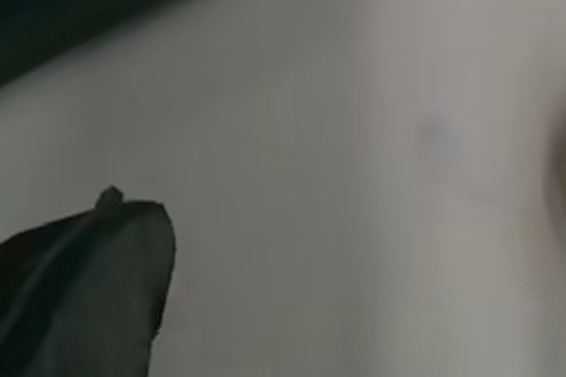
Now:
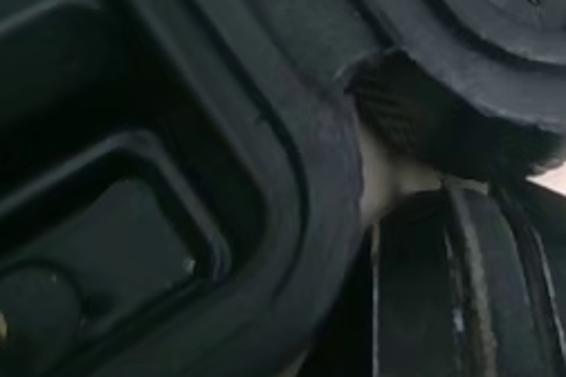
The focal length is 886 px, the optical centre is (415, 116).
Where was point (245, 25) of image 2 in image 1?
out of view
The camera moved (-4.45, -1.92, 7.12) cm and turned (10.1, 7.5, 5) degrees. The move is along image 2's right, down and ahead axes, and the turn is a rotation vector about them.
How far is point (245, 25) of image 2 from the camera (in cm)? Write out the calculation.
Match in image 1: out of view, so can't triangulate
Depth by eye: about 7.4 cm
